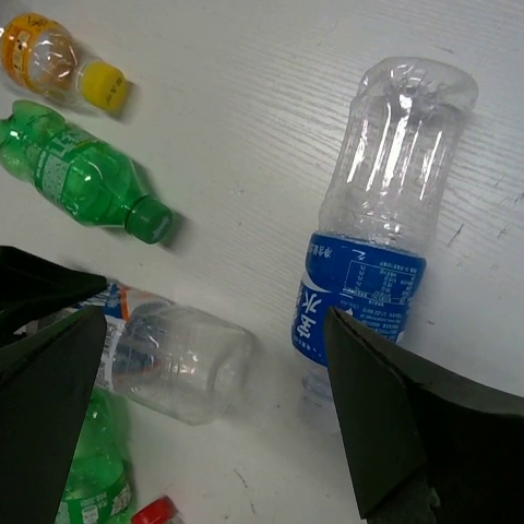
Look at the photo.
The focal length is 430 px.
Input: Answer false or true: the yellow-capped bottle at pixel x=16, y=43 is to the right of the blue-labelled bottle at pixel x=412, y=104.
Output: false
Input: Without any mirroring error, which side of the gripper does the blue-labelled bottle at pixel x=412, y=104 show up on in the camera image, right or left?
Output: right
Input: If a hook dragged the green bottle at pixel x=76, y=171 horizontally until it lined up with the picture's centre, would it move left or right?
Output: right
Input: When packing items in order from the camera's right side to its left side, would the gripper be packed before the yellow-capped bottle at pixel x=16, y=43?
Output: yes
